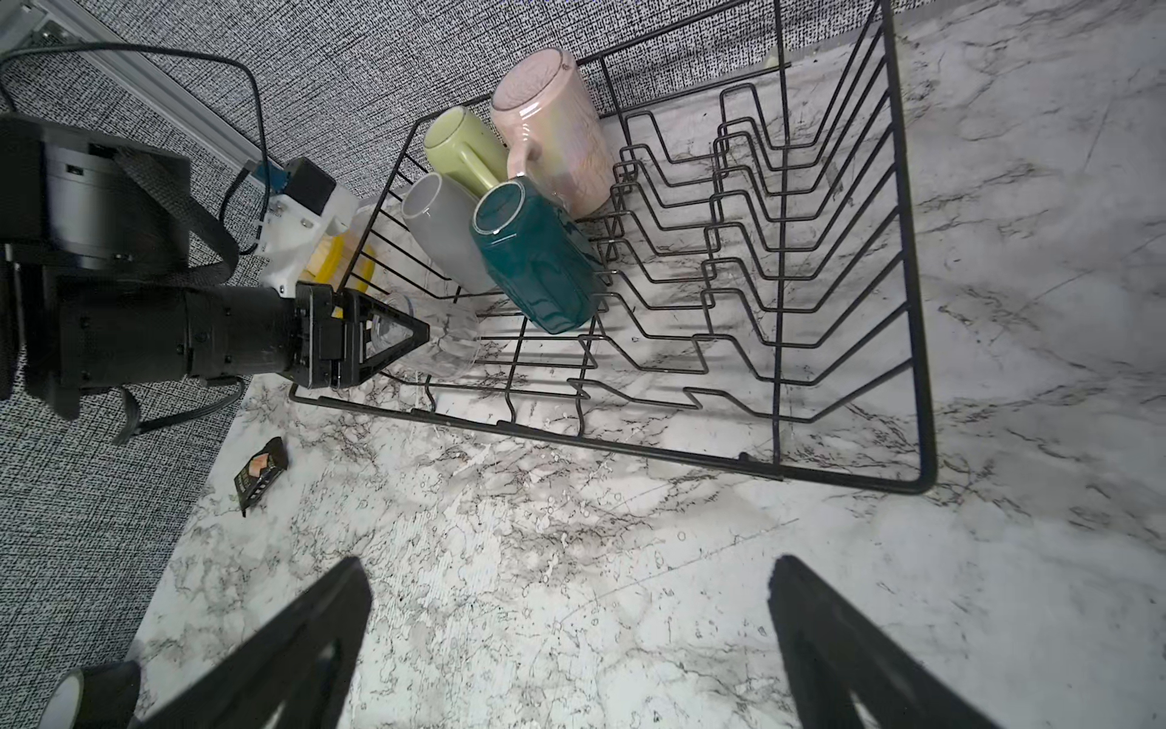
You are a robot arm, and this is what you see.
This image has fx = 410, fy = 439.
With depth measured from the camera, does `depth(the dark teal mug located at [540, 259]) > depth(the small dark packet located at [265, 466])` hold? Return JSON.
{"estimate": "no"}
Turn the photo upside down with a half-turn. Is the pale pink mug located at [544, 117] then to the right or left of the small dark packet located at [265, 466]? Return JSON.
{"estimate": "left"}
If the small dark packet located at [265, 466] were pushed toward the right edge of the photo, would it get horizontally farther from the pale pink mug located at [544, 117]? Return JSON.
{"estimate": "no"}
